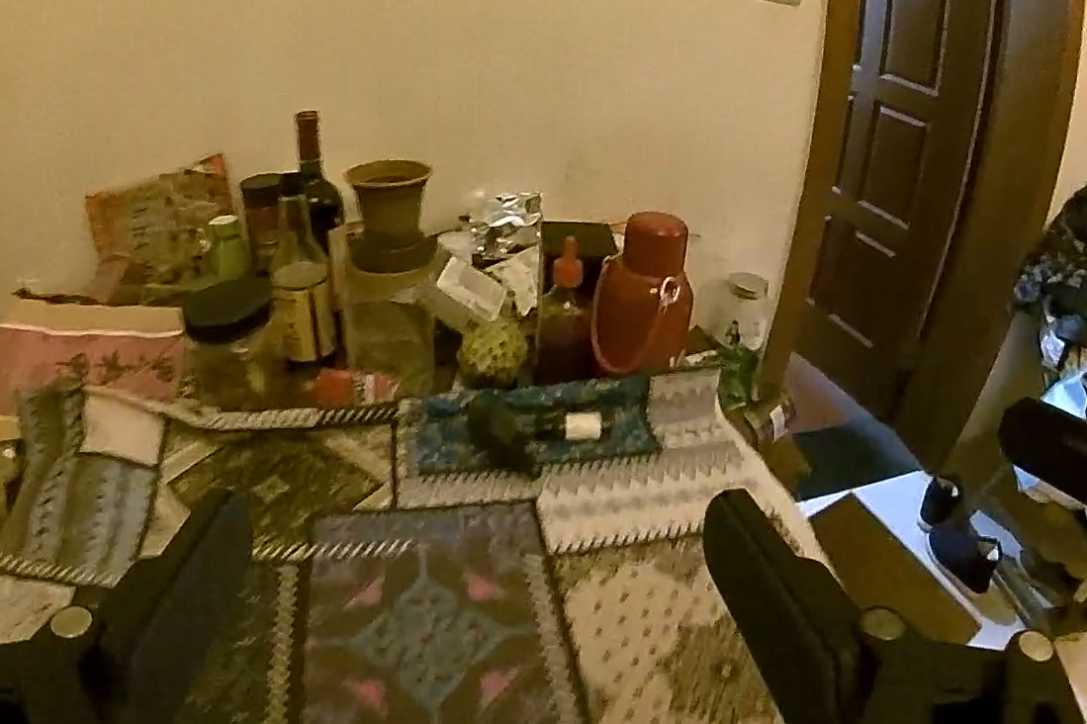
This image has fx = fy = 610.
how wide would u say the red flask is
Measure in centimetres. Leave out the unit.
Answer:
9.8
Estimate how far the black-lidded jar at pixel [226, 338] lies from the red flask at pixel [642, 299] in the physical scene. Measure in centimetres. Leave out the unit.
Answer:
38.9
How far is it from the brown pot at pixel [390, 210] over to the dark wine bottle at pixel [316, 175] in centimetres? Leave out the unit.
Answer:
15.0
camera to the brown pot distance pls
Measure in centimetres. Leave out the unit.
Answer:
56.0
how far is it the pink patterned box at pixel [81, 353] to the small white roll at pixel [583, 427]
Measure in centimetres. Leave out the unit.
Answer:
54.7
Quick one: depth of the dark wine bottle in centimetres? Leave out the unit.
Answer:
65.4
